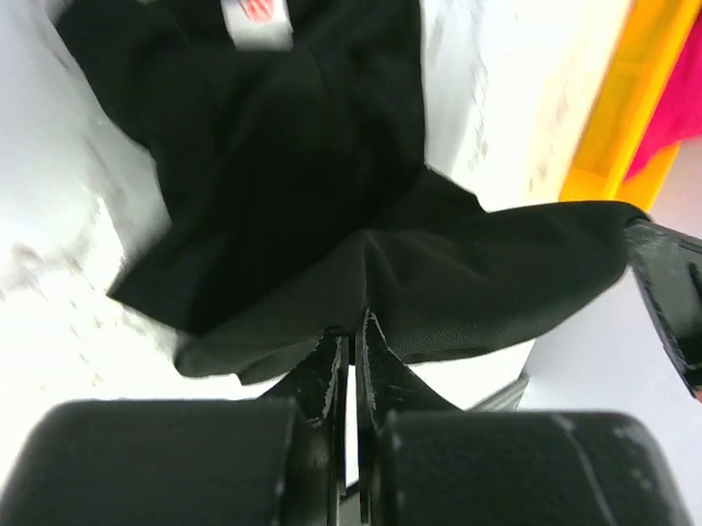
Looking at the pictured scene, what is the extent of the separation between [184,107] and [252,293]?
0.104 metres

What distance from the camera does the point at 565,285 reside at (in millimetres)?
203

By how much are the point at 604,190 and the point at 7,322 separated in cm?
56.0

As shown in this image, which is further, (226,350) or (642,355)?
(642,355)

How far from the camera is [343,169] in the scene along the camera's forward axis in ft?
0.850

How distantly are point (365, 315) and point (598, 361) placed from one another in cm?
79.1

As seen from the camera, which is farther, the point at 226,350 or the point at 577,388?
the point at 577,388

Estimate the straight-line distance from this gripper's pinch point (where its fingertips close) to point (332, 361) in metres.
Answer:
0.054

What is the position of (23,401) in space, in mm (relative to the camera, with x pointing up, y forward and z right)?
(-64, 197, -155)

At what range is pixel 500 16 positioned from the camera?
1.041ft

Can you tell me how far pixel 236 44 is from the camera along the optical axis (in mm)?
194

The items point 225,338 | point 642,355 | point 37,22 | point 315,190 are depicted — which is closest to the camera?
point 37,22

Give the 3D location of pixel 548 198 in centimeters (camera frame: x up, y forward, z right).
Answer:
(8.3, 53.9, 24.1)

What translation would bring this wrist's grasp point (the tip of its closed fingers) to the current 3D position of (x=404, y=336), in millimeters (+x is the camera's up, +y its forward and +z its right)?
(-10, 22, 20)

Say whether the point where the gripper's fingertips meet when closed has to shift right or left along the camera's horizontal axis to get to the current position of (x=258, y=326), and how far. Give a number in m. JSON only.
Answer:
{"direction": "left", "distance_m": 0.050}

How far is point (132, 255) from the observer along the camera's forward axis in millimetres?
204

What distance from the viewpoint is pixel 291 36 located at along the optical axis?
211 millimetres

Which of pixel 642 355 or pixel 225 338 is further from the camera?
pixel 642 355

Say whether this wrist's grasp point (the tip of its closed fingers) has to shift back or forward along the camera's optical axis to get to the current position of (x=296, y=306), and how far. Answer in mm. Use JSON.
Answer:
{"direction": "forward", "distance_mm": 65}

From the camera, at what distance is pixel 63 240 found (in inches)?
7.09

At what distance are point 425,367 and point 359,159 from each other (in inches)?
12.01

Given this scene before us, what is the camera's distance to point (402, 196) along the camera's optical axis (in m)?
0.279

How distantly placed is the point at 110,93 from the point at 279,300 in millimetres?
118

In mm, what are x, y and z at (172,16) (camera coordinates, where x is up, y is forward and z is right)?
(99, 169, -73)

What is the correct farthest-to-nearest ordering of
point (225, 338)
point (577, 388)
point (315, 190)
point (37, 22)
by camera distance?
point (577, 388) → point (315, 190) → point (225, 338) → point (37, 22)

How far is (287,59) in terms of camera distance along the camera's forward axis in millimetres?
212

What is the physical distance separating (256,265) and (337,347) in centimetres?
14.7
